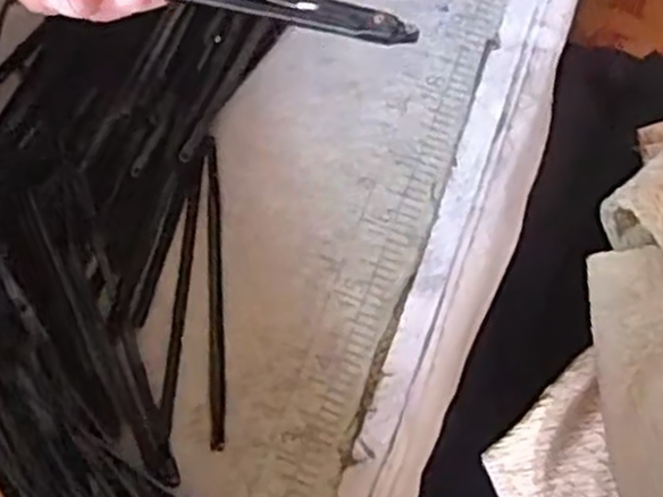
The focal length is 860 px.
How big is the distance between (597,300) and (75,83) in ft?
0.592

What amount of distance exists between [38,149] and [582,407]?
0.759ft

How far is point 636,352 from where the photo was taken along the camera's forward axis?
256mm

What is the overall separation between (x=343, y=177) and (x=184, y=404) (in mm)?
88

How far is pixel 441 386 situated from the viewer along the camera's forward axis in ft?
0.851

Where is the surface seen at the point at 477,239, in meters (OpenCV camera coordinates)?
(0.045, -0.003, 0.268)

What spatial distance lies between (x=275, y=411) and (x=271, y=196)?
6.9 centimetres

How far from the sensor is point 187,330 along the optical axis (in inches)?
10.48

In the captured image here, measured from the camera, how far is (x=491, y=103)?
282 mm

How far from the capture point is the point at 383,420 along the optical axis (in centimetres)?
25.1

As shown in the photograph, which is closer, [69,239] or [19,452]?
[19,452]

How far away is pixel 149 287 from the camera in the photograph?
0.883 ft

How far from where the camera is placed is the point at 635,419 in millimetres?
253

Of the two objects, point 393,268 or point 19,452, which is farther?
point 393,268

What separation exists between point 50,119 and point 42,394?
0.092 m

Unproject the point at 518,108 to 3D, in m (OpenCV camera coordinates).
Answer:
(0.061, -0.046, 0.283)

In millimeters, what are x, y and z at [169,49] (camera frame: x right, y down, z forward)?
(-53, -65, 279)

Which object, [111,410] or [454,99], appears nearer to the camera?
[111,410]

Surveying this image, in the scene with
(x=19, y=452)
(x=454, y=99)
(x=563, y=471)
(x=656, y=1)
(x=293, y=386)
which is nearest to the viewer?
(x=19, y=452)

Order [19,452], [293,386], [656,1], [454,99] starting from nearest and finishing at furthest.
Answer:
[19,452], [293,386], [454,99], [656,1]

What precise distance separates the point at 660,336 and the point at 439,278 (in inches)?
2.57

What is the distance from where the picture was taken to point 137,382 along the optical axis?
26.0 centimetres

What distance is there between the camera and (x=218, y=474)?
0.825 feet
